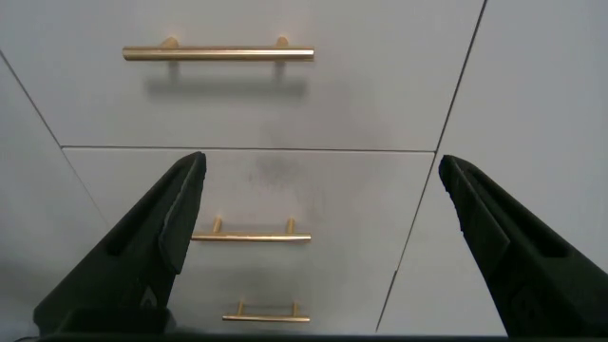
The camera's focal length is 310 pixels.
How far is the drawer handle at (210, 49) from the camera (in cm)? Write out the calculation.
Physical size ≈ 15.0 cm
Edges: (123, 49), (313, 49)
Apparent size = 313 − 123 = 190 px
Depth = focal length × physical size ÷ apparent size = 310 × 15.0 ÷ 190 = 24.5 cm
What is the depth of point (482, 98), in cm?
32.1
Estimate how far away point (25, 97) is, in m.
0.302
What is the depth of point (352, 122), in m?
0.333
